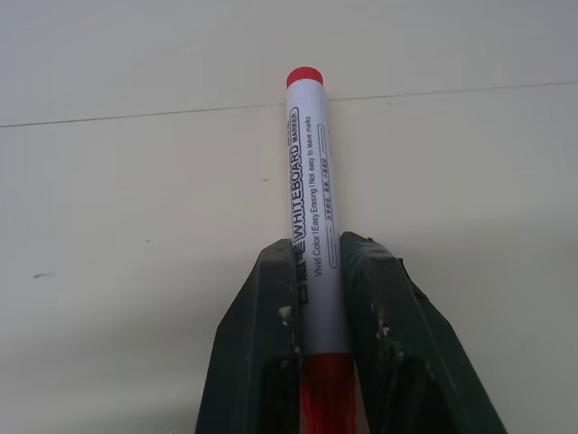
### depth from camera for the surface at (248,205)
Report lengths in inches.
approximately 4.4 inches

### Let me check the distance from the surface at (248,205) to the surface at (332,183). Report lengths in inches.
approximately 1.1 inches

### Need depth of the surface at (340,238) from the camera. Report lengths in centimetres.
approximately 9.8 centimetres

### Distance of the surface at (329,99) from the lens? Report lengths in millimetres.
approximately 140 millimetres

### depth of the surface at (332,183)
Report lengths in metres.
approximately 0.109 metres

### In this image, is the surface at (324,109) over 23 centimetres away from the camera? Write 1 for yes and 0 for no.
0

